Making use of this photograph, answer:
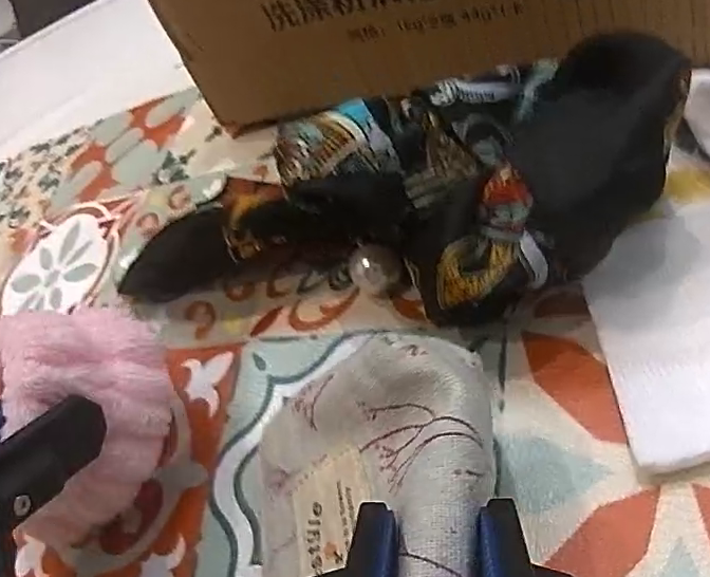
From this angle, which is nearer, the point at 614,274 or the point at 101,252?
the point at 614,274

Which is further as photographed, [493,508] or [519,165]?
[519,165]

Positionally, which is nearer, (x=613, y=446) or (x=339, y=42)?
(x=613, y=446)

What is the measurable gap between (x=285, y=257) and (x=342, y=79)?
9.0 centimetres

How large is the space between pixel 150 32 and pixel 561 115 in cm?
43.2

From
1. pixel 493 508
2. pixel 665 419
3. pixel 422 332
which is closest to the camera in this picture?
pixel 493 508

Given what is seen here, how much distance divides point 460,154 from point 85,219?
22.4 cm

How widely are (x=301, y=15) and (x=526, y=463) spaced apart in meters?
0.192

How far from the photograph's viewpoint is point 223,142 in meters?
0.318

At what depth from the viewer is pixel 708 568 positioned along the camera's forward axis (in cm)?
12.6

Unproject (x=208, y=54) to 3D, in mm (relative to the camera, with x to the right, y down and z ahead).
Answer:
(-67, -105, 274)

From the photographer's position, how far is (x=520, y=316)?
0.189 metres

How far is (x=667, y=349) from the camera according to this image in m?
0.160

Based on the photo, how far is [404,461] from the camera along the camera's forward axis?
126 mm

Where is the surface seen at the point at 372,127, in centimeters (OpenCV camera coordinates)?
(0.4, -4.2, 16.8)

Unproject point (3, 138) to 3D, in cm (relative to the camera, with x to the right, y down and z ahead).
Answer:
(-30.1, -13.1, 48.8)

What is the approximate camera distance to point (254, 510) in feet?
0.604

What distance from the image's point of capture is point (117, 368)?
6.96 inches

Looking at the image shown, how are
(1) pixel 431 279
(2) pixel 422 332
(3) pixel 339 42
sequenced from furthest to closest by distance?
(3) pixel 339 42 → (2) pixel 422 332 → (1) pixel 431 279

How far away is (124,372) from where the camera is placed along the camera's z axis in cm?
17.7

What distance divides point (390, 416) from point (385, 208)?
2.48 inches

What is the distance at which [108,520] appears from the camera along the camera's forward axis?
18.3 cm

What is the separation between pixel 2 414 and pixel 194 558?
7.2 cm
